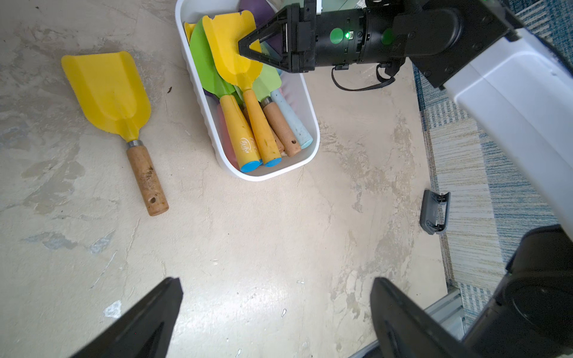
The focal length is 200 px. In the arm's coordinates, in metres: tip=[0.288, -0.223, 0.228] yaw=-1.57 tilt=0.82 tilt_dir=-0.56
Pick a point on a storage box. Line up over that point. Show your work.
Storage box: pixel (278, 170)
Where the gripper would land: (202, 241)
Offset right in the image ≈ 0.081 m
Offset up in the image ≈ 0.089 m
Image right, in the arm's axes = (cos(yaw), sin(yaw)) = (cos(-1.57), sin(-1.57)) = (0.001, -1.000)
Image up, in the arm's axes = (-sin(yaw), cos(yaw)) = (1.000, 0.001)
Move = offset right · image right + offset up · image up = 0.081 · (0.001, -1.000) + 0.089 · (1.000, 0.001) = (0.089, -0.081) m
Target = tip + move = (0.288, -0.223) + (0.089, -0.081) = (0.377, -0.304) m
Distance to move = √(0.089² + (-0.081)²) = 0.120 m
Lined up before moving (within 0.02 m)? 0.120 ≥ 0.02, so no
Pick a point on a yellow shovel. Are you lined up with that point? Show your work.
Yellow shovel: pixel (229, 40)
Where the gripper would land: (202, 241)
Offset right in the image ≈ 0.006 m
Offset up in the image ≈ 0.244 m
Image right, in the arm's axes = (cos(yaw), sin(yaw)) = (cos(-1.57), sin(-1.57)) = (0.001, -1.000)
Image up, in the arm's axes = (-sin(yaw), cos(yaw)) = (1.000, 0.001)
Move = offset right · image right + offset up · image up = 0.006 · (0.001, -1.000) + 0.244 · (1.000, 0.001) = (0.244, -0.006) m
Target = tip + move = (0.288, -0.223) + (0.244, -0.006) = (0.532, -0.229) m
Distance to move = √(0.244² + (-0.006)²) = 0.244 m
Lined up (within 0.02 m)? 0.244 ≥ 0.02, so no
